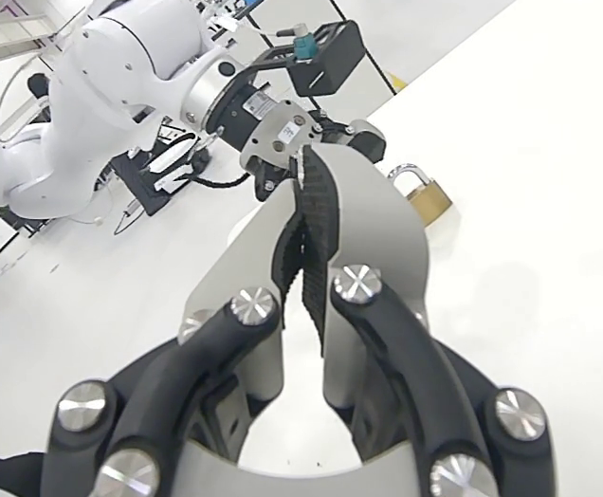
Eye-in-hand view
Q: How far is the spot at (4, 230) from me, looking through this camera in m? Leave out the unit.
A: 6.419
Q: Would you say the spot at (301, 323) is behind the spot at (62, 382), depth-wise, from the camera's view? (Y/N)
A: N
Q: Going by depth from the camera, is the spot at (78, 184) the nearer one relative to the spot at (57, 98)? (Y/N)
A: N
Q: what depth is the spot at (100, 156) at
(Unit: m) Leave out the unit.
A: 0.502
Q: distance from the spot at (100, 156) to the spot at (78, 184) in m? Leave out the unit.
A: 0.050
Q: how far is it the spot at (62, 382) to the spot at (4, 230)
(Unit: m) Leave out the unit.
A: 4.787
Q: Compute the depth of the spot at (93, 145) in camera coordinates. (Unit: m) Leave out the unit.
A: 0.482
